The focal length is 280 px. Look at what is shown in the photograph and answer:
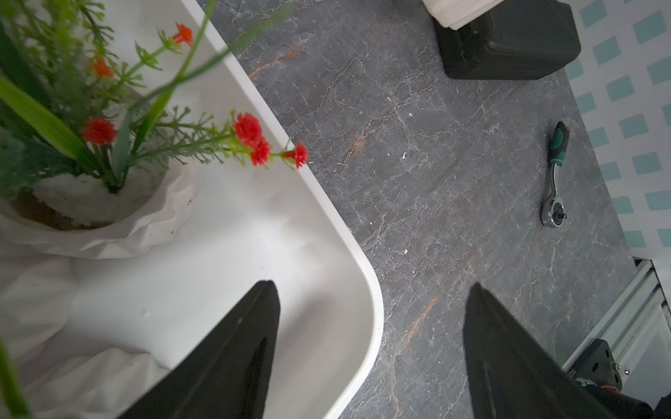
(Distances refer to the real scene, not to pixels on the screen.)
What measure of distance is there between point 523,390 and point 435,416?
0.803 ft

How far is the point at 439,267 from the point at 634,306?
37.3 cm

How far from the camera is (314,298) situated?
0.672ft

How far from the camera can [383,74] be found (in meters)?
0.287

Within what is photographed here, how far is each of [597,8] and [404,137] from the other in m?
0.415

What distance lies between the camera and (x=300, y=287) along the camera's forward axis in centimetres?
20.7

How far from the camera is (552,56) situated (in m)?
0.337

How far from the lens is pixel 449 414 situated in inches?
10.39

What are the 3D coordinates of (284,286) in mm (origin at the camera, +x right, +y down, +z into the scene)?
(-37, 52, 206)

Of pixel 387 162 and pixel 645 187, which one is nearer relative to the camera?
pixel 387 162

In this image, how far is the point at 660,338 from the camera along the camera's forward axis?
42.7 cm

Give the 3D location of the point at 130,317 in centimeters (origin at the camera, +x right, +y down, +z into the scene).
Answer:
(-12.6, 6.2, 17.4)

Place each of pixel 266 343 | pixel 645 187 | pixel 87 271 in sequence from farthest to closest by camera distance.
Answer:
pixel 645 187
pixel 87 271
pixel 266 343

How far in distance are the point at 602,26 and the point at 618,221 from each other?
11.34 inches

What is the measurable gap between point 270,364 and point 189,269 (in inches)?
5.17

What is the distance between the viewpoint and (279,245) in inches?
8.17

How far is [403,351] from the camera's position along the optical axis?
0.256 metres

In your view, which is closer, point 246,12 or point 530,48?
point 246,12

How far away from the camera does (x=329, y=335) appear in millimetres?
190

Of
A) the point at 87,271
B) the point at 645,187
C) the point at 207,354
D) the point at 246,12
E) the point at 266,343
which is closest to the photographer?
the point at 207,354

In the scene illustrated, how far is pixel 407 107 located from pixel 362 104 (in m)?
0.053

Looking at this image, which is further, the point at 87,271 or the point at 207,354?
the point at 87,271

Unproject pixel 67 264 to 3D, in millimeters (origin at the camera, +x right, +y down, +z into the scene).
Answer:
(-152, 29, 161)
